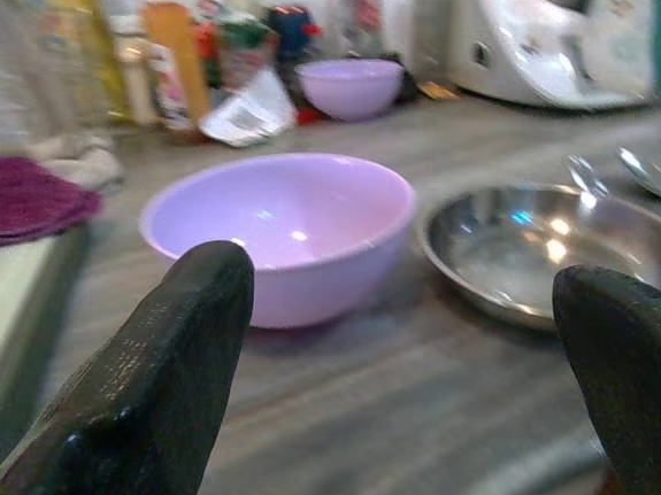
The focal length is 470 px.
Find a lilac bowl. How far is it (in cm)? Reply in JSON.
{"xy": [279, 230], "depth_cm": 30.5}
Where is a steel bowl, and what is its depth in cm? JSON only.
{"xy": [563, 240], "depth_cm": 31.4}
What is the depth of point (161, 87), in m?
0.516
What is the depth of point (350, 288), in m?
0.225
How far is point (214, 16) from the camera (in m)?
0.567
